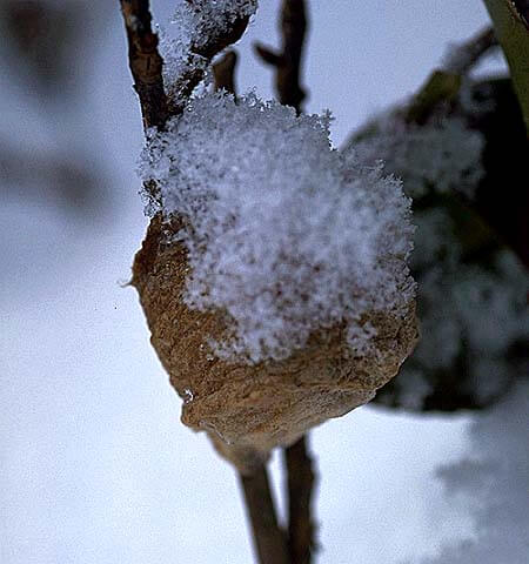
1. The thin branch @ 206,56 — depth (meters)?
Depth: 0.112 m.
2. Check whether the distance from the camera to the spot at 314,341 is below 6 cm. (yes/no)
No
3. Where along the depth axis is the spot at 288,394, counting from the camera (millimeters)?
Maybe 108 mm.
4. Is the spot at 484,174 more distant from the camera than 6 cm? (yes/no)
Yes
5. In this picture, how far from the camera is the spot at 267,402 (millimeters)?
It's roughly 108 mm from the lens.
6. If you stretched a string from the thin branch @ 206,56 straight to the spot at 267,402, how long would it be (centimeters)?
Around 3.1 cm.
